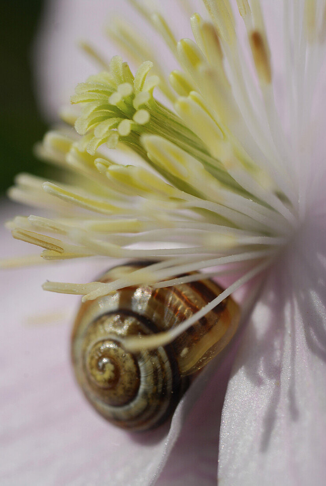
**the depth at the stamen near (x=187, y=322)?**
58 millimetres

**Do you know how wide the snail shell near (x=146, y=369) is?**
11 millimetres

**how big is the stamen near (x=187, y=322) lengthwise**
10 millimetres

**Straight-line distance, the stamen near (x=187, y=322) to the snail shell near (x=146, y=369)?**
4 millimetres

